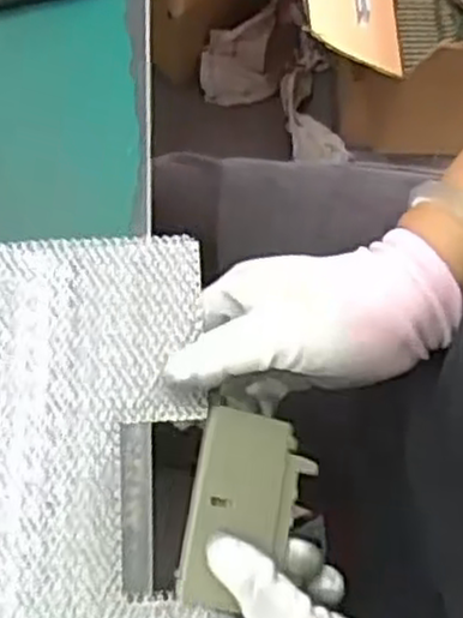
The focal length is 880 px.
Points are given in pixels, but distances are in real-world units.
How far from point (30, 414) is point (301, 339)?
0.128 metres

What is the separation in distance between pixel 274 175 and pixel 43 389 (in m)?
0.290

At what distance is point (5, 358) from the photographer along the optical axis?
0.416 meters

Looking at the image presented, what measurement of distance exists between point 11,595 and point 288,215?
1.051 ft

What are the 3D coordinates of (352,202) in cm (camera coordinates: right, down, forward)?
(8.5, -7.6, 61.7)

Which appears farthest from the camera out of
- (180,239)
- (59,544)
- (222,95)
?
(222,95)

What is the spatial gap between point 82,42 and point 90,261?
13.3cm

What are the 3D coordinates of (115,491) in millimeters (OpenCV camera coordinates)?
(-52, 81, 406)

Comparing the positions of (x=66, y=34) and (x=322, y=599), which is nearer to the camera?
(x=322, y=599)

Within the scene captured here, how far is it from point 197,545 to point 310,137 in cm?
88.3

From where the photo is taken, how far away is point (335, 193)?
0.621m

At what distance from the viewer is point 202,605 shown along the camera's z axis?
1.308 ft

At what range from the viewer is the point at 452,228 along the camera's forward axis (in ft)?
1.383

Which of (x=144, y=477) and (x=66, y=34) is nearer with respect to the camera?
(x=144, y=477)

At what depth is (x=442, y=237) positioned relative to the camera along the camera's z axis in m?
0.423

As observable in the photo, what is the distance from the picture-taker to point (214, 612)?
39.9 cm

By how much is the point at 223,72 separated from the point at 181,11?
0.387 ft

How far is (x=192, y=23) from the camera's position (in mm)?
1179

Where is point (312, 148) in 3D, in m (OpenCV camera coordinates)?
(0.113, -0.224, 1.212)

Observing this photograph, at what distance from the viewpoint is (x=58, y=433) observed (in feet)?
1.338

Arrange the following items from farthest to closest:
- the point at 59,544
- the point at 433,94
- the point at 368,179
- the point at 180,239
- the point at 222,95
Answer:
the point at 222,95, the point at 433,94, the point at 368,179, the point at 180,239, the point at 59,544

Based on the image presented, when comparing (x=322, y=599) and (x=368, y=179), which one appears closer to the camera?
(x=322, y=599)

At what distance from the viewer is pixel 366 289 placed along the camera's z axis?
1.351 feet
